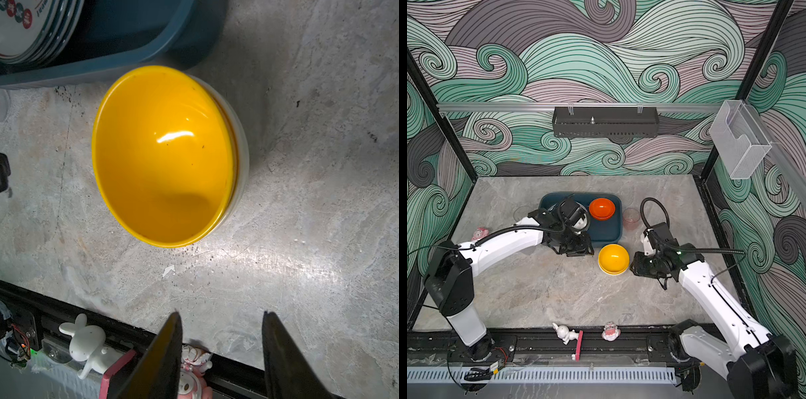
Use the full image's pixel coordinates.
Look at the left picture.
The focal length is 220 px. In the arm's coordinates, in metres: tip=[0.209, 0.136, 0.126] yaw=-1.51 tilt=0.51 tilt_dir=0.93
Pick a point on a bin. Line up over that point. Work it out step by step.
Bin: pixel (49, 74)
Where the gripper would land: (271, 236)
Gap right in the image ≈ -0.168 m
Gap up in the image ≈ 0.128 m
Image right, in the arm's axes = (cos(yaw), sin(yaw)) = (cos(-1.51), sin(-1.51)) = (0.061, -0.998)
Image up, in the arm's axes = (-sin(yaw), cos(yaw)) = (0.998, 0.061)
Move = gap right × image right + gap up × image up = -0.168 × (0.061, -0.998) + 0.128 × (0.998, 0.061) = (0.117, 0.175) m
New position = tip + move = (0.209, 0.136) + (0.117, 0.175) = (0.326, 0.311) m
Distance to move = √(0.117² + 0.175²) = 0.211 m
Lined up before the move (within 0.02 m)? 0.211 ≥ 0.02, so no
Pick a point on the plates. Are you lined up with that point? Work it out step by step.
Plates: pixel (11, 28)
Where the gripper would land: (271, 236)
Gap right in the image ≈ -0.290 m
Gap up in the image ≈ 0.202 m
Image right, in the arm's axes = (cos(yaw), sin(yaw)) = (cos(-1.51), sin(-1.51)) = (0.061, -0.998)
Image up, in the arm's axes = (-sin(yaw), cos(yaw)) = (0.998, 0.061)
Move = gap right × image right + gap up × image up = -0.290 × (0.061, -0.998) + 0.202 × (0.998, 0.061) = (0.184, 0.302) m
New position = tip + move = (0.209, 0.136) + (0.184, 0.302) = (0.393, 0.438) m
Distance to move = √(0.184² + 0.302²) = 0.354 m
Lined up (within 0.02 m)? 0.354 ≥ 0.02, so no
